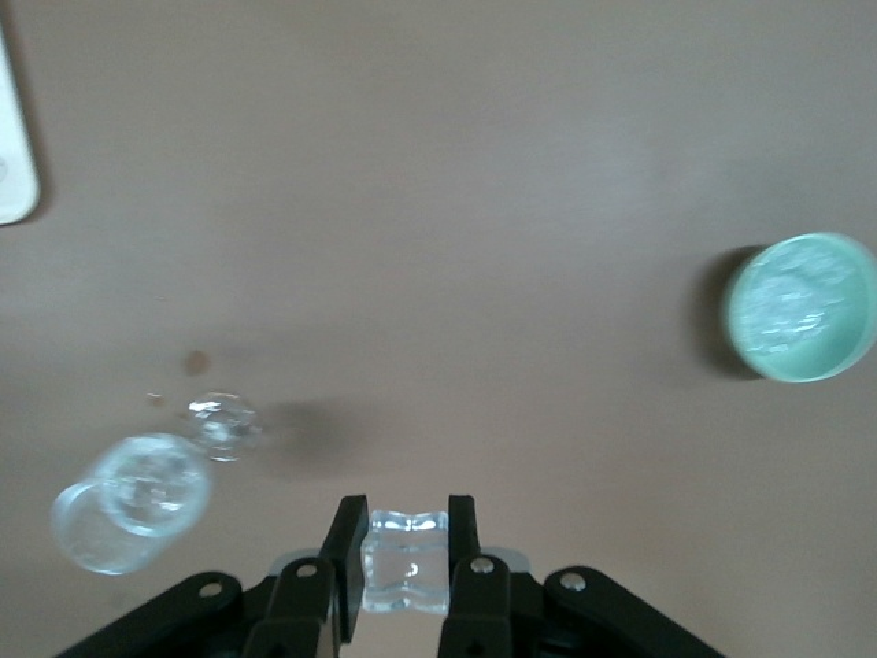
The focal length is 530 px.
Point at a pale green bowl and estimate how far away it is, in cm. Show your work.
Location: (802, 298)
Endpoints: (800, 236), (800, 381)
Span in pixels = 381 − 236 = 145 px
Actual span ≈ 13.4 cm
Depth = focal length × actual span / span in pixels = 530 × 13.4 / 145 = 49.0 cm
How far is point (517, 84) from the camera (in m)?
0.490
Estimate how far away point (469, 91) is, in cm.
48.9
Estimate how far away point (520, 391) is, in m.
0.531
